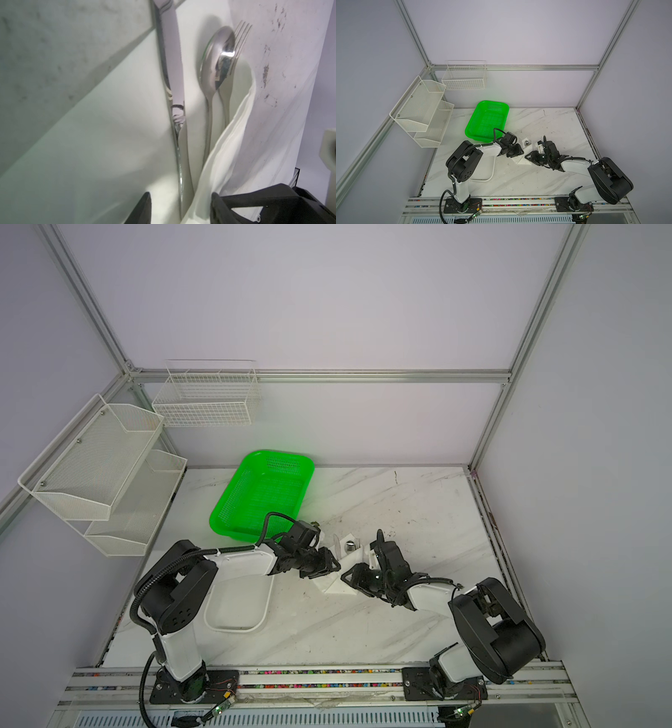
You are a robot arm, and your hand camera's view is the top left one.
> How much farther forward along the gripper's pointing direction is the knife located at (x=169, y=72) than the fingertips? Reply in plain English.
Looking down the gripper's axis, the fingertips are behind the knife located at (x=169, y=72) by 3.4 cm.
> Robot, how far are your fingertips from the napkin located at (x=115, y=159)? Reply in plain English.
The separation between the fingertips and the napkin located at (x=115, y=159) measures 5.0 cm.
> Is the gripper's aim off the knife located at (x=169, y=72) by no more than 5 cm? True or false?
false
